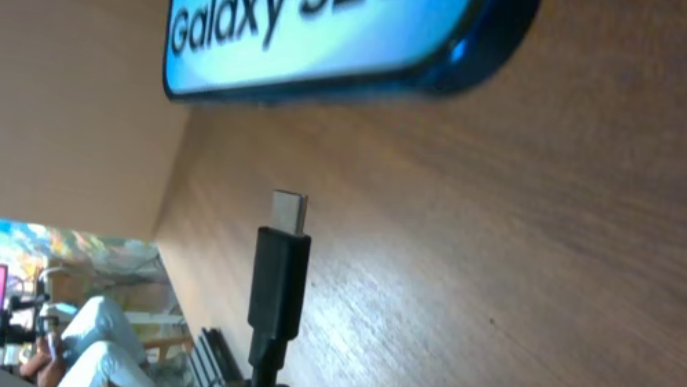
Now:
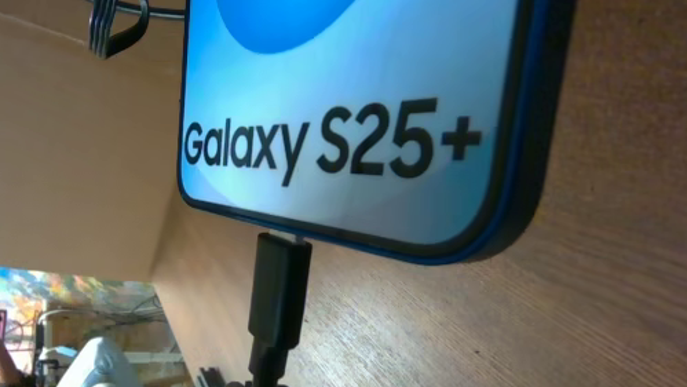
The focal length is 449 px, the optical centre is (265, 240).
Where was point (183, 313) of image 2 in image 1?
[186, 273]
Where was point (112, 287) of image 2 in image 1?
[113, 247]
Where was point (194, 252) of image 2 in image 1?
[200, 213]
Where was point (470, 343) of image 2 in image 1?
[485, 312]
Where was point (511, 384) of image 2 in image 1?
[526, 355]
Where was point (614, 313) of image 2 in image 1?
[644, 286]
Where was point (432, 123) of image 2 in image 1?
out of view
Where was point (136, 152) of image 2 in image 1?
[143, 107]
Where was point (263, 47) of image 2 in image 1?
out of view
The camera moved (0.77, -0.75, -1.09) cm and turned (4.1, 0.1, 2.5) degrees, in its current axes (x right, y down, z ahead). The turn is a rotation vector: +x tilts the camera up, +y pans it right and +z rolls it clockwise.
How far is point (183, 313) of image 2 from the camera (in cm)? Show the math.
Match in image 1: (186, 273)
Lens distortion: small
Without the rotation = (186, 273) rotated by (-4.1, -0.1, -2.5) degrees = (187, 309)
Shift in x = 187 - 183 = 4 px, too small to triangulate
Depth by eye ≈ 72.0 cm
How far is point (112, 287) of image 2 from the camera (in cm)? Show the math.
Match in image 1: (113, 247)
Lens distortion: small
Without the rotation = (113, 247) rotated by (-4.1, -0.1, -2.5) degrees = (113, 286)
Shift in x = 113 - 112 = 1 px, too small to triangulate
Depth by eye ≈ 269.0 cm
